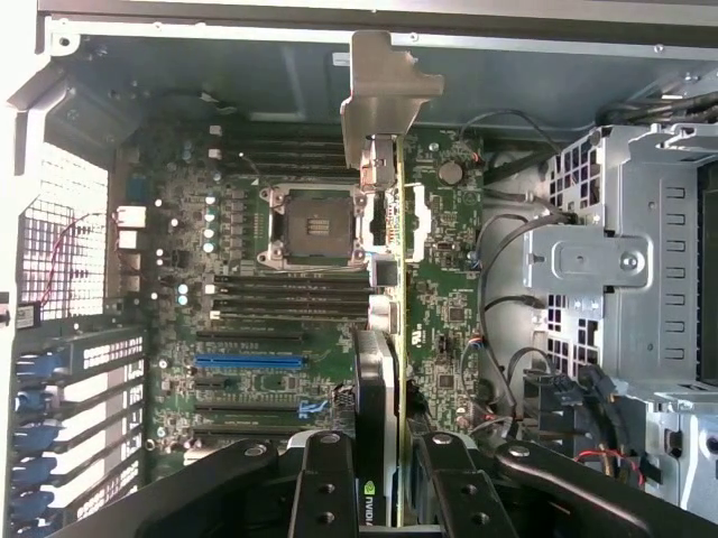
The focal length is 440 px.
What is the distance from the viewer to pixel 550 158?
396 mm

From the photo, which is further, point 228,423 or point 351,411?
point 228,423

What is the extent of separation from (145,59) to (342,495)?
0.292m

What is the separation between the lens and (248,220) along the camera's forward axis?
38.2 centimetres

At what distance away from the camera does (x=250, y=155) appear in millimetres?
381

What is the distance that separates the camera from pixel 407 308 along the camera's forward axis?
383mm

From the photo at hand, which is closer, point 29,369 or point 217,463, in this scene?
point 217,463

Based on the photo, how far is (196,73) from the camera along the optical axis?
29.9 cm

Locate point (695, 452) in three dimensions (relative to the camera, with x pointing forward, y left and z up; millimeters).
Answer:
(283, -218, -116)

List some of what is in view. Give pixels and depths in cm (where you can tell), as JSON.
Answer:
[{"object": "gpu", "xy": [379, 370], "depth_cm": 13.4}, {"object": "CPU socket", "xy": [313, 223], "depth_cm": 38.2}, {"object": "motherboard", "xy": [257, 325], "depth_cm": 37.9}, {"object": "metal drive cage", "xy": [617, 257], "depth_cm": 30.8}, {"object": "silver end bracket", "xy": [381, 95]}]

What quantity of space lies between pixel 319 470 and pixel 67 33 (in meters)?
0.268

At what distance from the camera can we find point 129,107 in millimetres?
318

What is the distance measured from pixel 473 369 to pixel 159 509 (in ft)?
1.106

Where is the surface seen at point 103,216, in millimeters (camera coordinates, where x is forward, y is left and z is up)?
(338, 196, 44)

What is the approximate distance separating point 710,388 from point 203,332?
1.227 feet

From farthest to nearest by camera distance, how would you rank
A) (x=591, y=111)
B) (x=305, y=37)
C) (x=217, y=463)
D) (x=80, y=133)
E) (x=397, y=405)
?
(x=591, y=111), (x=80, y=133), (x=305, y=37), (x=397, y=405), (x=217, y=463)

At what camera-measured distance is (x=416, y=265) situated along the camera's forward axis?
15.17 inches

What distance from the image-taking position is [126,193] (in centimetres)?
36.6
